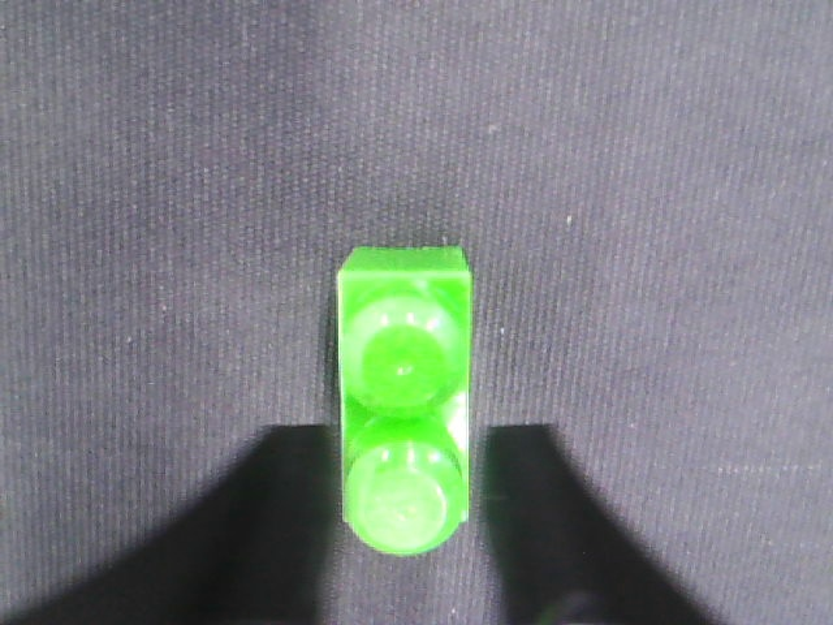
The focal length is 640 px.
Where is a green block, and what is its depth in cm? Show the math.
Pixel: (404, 298)
Edges: (341, 401), (467, 401)
Span in pixels = 467 - 341 = 126 px
True span ~ 2.9 cm
Depth = focal length * true span / span in pixels = 640 * 2.9 / 126 = 14.7 cm
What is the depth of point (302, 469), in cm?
9.2
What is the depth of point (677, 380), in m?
0.186
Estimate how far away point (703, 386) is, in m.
0.186
